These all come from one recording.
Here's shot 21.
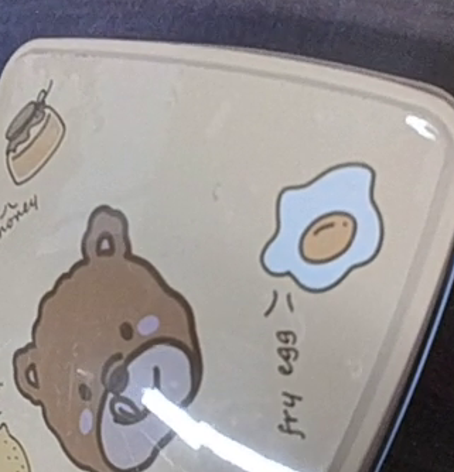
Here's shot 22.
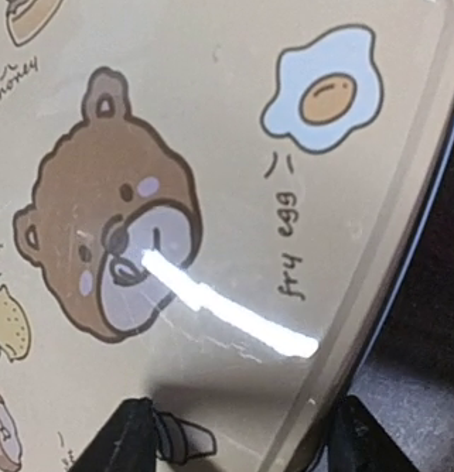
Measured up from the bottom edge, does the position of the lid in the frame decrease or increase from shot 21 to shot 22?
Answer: Increase.
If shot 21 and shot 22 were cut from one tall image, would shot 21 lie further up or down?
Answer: Up.
